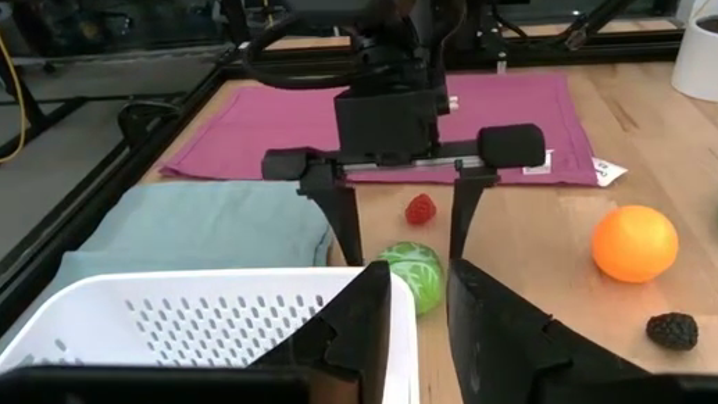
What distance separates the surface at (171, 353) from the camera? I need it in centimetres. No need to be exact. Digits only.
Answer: 28
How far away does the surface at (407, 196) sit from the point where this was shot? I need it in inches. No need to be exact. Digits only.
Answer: 17
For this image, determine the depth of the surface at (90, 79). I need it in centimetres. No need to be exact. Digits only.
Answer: 319
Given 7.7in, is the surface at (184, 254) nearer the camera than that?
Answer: no
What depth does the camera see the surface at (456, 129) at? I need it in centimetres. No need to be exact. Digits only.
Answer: 50
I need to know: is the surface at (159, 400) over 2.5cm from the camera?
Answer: yes
